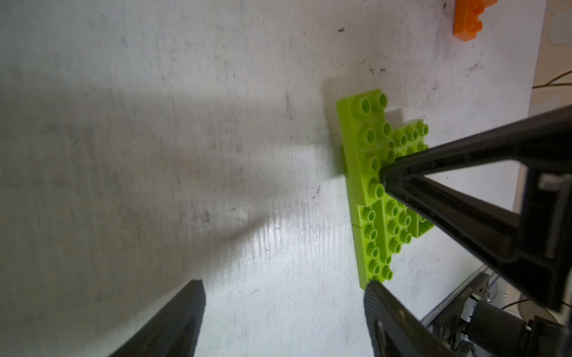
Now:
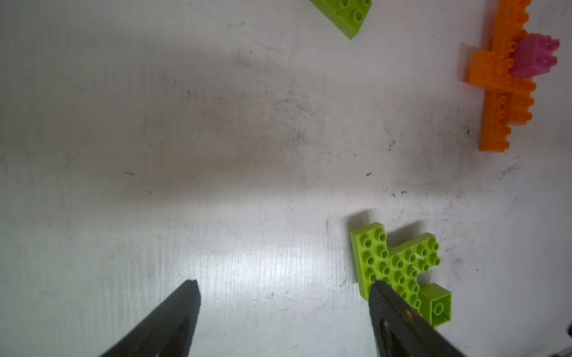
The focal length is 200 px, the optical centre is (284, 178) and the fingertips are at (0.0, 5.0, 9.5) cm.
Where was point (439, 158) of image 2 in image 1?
[418, 31]
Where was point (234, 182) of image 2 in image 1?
out of view
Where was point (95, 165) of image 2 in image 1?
out of view
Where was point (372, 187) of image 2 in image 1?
[346, 52]
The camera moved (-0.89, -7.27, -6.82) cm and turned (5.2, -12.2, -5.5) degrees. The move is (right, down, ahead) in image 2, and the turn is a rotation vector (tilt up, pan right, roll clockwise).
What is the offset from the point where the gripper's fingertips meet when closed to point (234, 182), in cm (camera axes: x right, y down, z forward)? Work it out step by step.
Match in image 1: out of view, so can't triangulate
Estimated depth ~ 16.0 cm
Right of the camera = (x - centre x) * depth / focal length = (234 - 284) * 16.0 / 200 = -4.0 cm
Down from the camera = (y - centre y) * depth / focal length = (182 - 178) * 16.0 / 200 = 0.3 cm
Offset = (right, down, depth) - fingertips = (-4.0, 0.3, 16.0) - (0.0, 5.0, 9.5) = (-4.0, -4.7, 6.5) cm
Between the fingers? no
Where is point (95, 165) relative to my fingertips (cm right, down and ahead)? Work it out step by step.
Match in image 1: out of view, so can't triangulate
Estimated depth ~ 13.1 cm
Right of the camera = (x - centre x) * depth / focal length = (95 - 284) * 13.1 / 200 = -12.4 cm
Down from the camera = (y - centre y) * depth / focal length = (165 - 178) * 13.1 / 200 = -0.9 cm
Offset = (right, down, depth) - fingertips = (-12.4, -0.9, 13.1) - (0.0, 5.0, 9.5) = (-12.4, -5.9, 3.6) cm
Between the fingers? no
